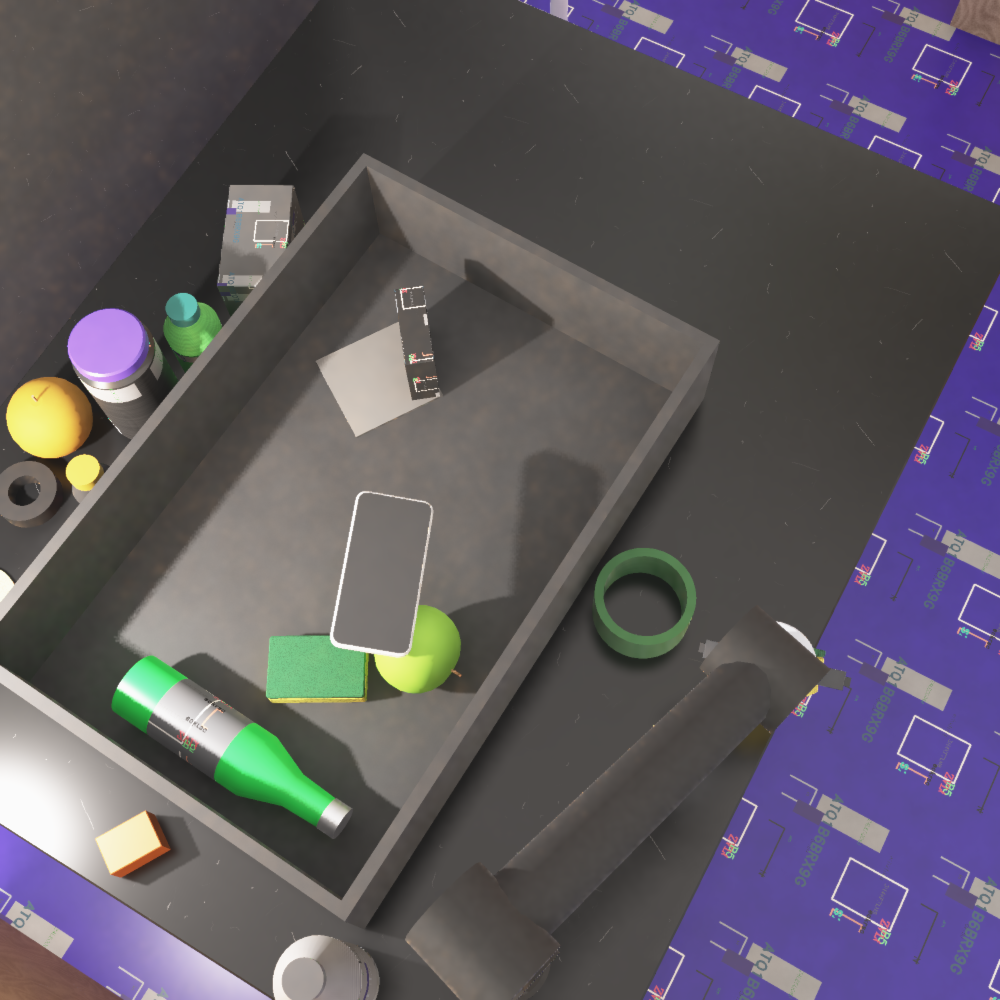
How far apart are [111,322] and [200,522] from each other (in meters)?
0.21

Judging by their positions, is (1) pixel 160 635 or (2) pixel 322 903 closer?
(2) pixel 322 903

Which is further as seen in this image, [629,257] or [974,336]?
[974,336]

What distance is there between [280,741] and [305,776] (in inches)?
2.30

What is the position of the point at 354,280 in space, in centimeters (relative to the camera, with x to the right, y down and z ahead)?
(-15.3, -23.1, 131.9)

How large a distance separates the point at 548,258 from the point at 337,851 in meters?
0.58

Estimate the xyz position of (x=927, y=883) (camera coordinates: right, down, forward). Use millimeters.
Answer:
(623, 559, 1823)

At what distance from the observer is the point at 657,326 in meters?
1.17

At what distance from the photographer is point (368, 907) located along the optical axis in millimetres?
1039

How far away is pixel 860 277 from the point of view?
1.31 meters

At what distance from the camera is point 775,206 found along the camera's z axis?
1.34 metres

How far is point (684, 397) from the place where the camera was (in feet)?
3.72

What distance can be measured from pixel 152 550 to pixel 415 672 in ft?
1.00

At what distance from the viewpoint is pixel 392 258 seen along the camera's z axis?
1328 mm

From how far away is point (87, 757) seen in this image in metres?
1.14

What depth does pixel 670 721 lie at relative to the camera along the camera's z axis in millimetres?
763

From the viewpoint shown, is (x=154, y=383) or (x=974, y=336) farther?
(x=974, y=336)
